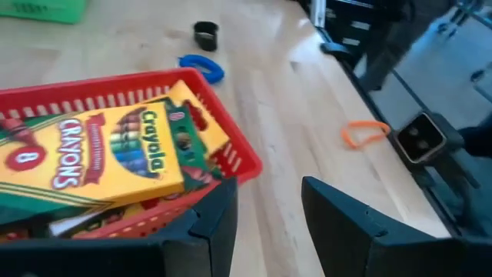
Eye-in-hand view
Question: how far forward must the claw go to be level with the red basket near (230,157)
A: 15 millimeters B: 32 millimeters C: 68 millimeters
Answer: C

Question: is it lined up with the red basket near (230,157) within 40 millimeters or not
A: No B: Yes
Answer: B

